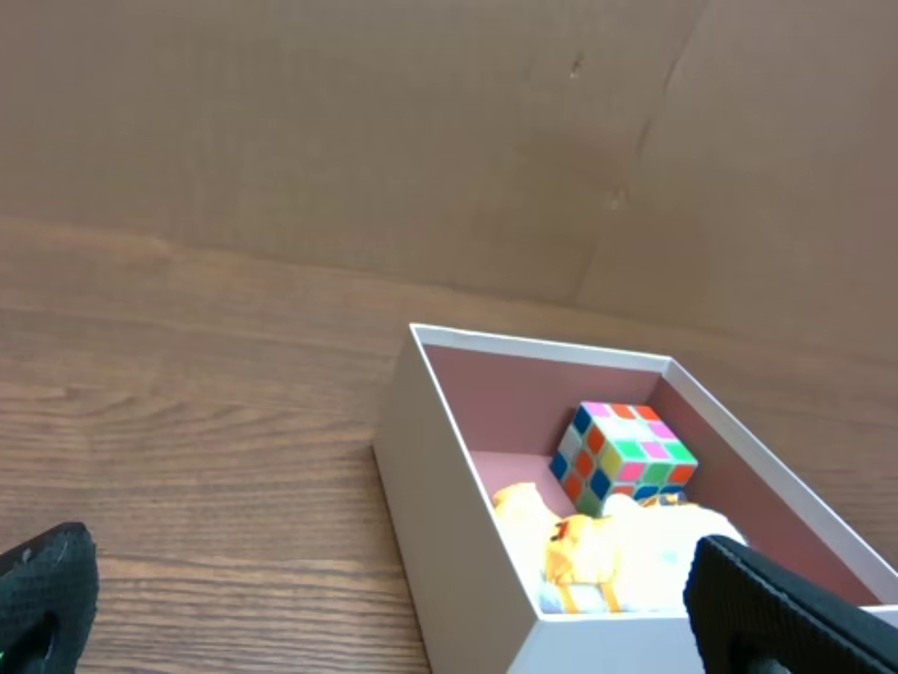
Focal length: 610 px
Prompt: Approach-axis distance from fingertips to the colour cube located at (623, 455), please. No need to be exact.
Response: about 0.22 m

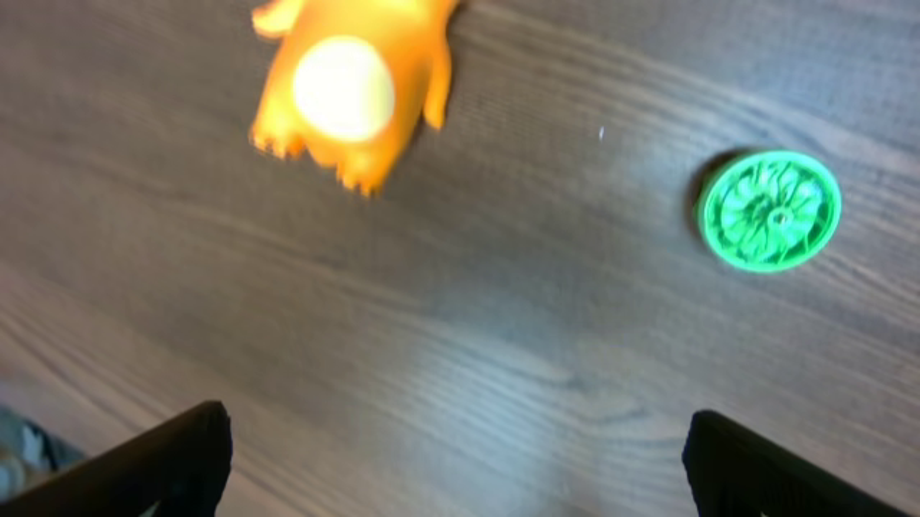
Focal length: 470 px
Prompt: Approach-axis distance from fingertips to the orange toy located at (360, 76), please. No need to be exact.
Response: about 0.12 m

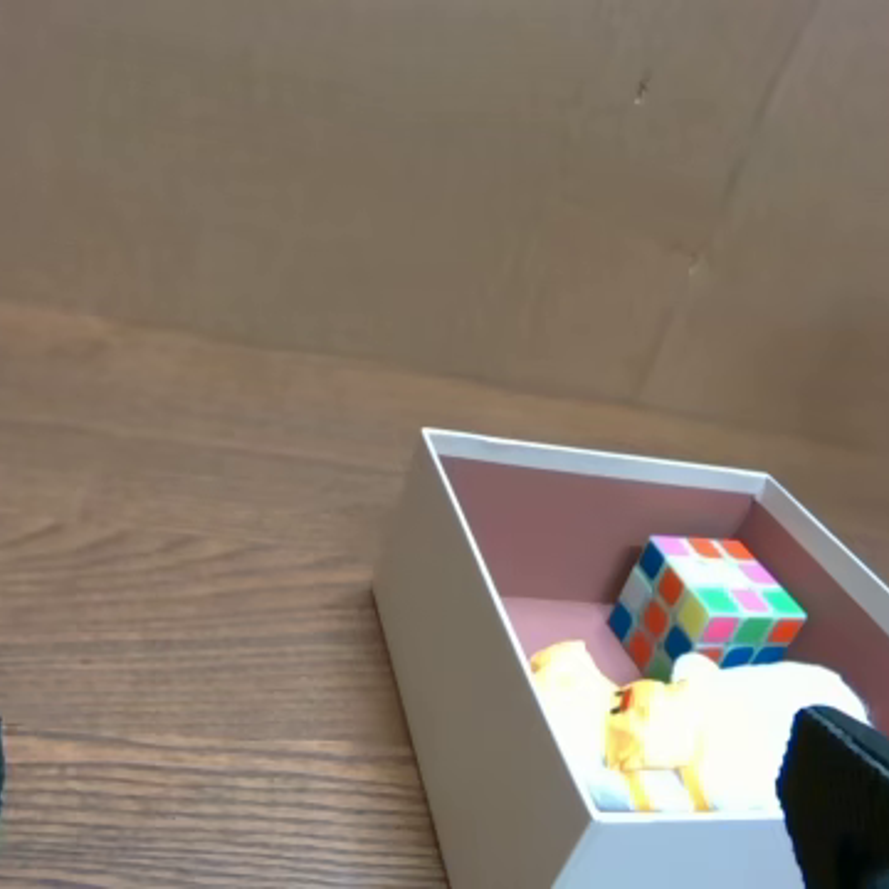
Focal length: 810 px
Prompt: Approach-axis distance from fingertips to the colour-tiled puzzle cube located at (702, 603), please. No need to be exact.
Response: about 0.21 m

